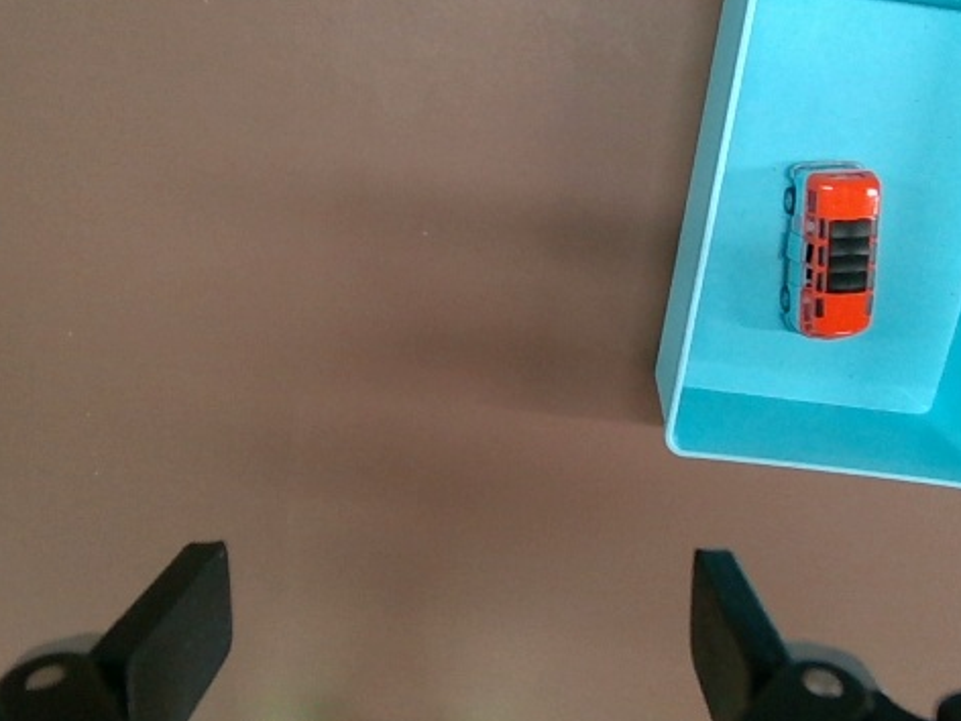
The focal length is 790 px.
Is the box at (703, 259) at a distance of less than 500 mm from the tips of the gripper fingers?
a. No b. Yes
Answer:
b
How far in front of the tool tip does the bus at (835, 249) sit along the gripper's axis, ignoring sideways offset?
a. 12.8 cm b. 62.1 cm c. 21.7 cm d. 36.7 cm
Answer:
d
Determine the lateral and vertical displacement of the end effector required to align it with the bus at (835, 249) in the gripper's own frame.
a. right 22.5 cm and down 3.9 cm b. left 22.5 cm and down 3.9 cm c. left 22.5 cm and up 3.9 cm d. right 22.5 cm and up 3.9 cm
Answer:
d
